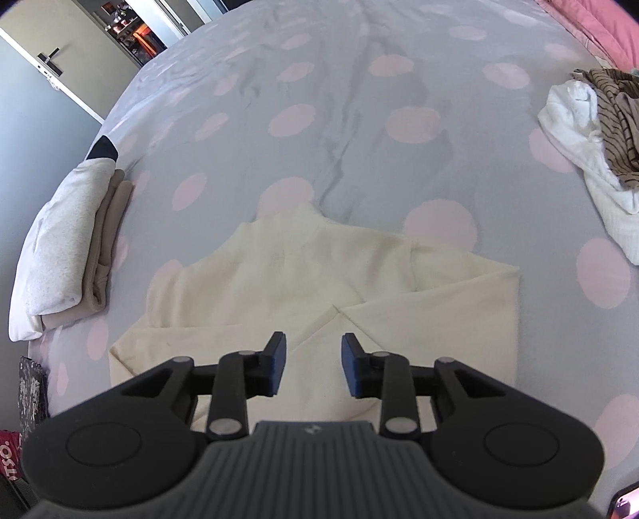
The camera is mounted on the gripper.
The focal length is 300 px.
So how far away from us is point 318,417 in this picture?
23.6 centimeters
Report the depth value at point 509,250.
22.8 centimeters
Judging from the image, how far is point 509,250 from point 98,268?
56.5 centimeters
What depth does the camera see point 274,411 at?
25.0 centimeters
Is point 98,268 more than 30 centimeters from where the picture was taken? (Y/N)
Y
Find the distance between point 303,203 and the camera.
30.8 centimeters
